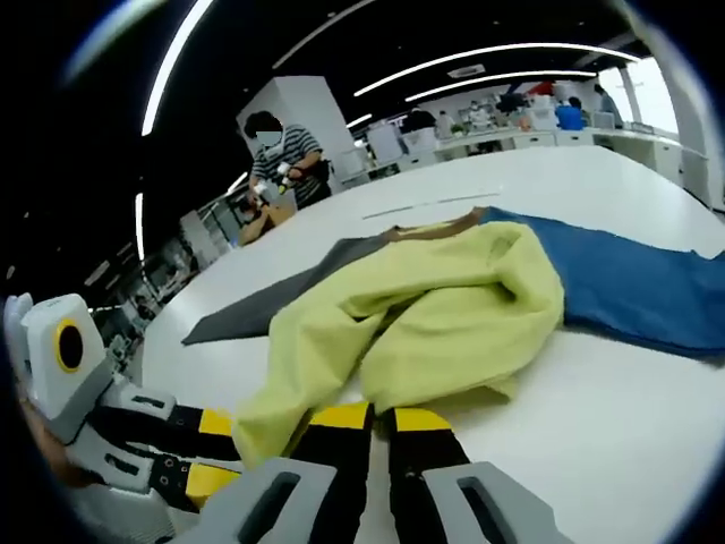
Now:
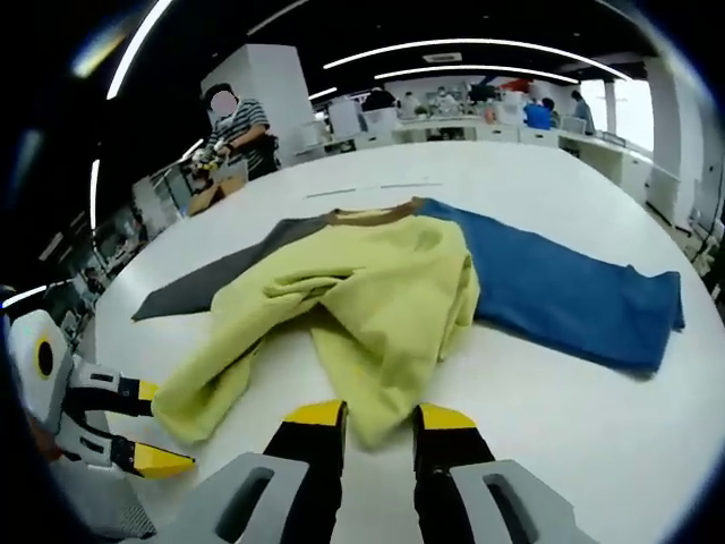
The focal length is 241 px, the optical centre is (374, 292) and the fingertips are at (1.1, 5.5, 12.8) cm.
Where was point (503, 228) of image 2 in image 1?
[571, 228]
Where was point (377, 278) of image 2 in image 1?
[453, 289]
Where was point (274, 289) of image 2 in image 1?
[338, 309]
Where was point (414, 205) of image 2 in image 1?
[477, 215]
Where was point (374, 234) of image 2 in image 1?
[441, 246]
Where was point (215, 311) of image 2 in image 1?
[273, 334]
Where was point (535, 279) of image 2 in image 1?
[613, 276]
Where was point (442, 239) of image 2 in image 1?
[515, 243]
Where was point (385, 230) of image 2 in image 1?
[453, 241]
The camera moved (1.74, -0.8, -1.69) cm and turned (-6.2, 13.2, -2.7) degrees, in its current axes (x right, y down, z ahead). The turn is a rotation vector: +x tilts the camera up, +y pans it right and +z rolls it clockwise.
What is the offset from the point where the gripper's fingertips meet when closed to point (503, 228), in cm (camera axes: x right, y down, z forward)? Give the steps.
Same point in image 1: (571, 228)
Lens distortion: too large to triangulate
Depth by eye: about 23.5 cm
Right of the camera: about 14.4 cm
Down from the camera: about -7.1 cm
From the fingertips = (right, down, depth) - fingertips = (14.4, -7.1, 23.5) - (1.1, 5.5, 12.8) = (13.3, -12.6, 10.7) cm
If I closed now, would that point be between the fingertips? no
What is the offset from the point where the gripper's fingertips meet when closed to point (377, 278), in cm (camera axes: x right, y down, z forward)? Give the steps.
Same point in image 1: (453, 289)
Lens distortion: too large to triangulate
Depth by eye: about 15.0 cm
Right of the camera = (x - centre x) * depth / focal length = (377 - 374) * 15.0 / 241 = 0.2 cm
Down from the camera = (y - centre y) * depth / focal length = (278 - 292) * 15.0 / 241 = -0.9 cm
From the fingertips = (right, down, depth) - fingertips = (0.2, -0.9, 15.0) - (1.1, 5.5, 12.8) = (-0.9, -6.4, 2.2) cm
If I closed now, would that point be between the fingertips? no
